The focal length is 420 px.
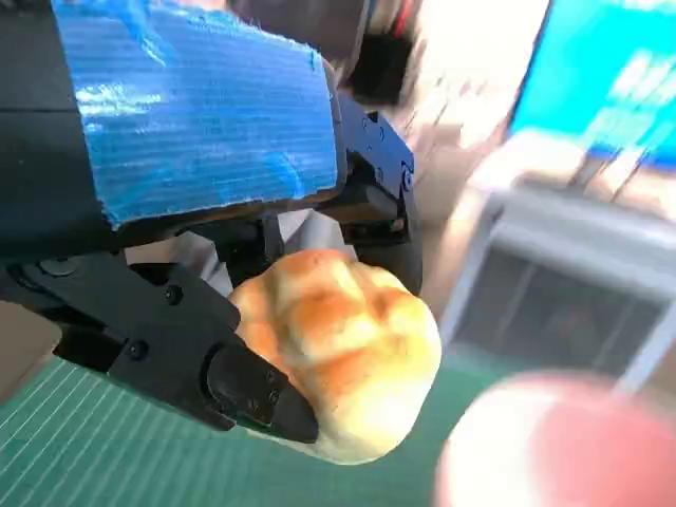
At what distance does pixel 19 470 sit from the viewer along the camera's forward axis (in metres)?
0.22

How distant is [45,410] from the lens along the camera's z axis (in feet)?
0.84

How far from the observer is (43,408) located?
0.26m

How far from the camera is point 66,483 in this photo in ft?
0.72

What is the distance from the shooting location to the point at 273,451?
26.7 centimetres

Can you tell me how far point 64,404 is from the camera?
0.864 ft
